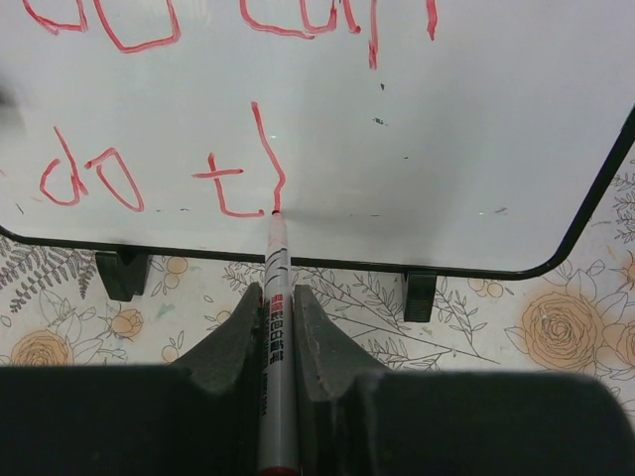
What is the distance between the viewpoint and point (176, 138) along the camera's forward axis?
6.98 inches

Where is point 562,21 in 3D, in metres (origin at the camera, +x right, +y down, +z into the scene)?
(0.075, -0.067, 0.137)

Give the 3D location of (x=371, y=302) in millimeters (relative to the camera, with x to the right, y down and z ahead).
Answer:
(29, 36, 238)

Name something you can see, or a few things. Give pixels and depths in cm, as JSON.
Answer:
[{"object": "whiteboard", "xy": [474, 139], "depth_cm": 16.5}]

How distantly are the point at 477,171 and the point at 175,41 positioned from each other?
0.408 ft

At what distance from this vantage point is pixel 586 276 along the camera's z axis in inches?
9.40

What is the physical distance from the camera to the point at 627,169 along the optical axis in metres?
0.254

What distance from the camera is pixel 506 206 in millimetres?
183

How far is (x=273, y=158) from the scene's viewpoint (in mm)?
179

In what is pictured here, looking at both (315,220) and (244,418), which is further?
(315,220)

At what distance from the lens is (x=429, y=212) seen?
18.9 centimetres

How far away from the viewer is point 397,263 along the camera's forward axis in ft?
0.687

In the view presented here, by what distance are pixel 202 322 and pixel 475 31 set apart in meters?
0.189

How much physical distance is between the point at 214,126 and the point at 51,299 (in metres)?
0.161

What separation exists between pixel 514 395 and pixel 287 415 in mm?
63

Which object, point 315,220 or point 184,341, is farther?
point 184,341

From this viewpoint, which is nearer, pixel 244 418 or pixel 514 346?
pixel 244 418

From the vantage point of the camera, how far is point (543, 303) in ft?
0.772
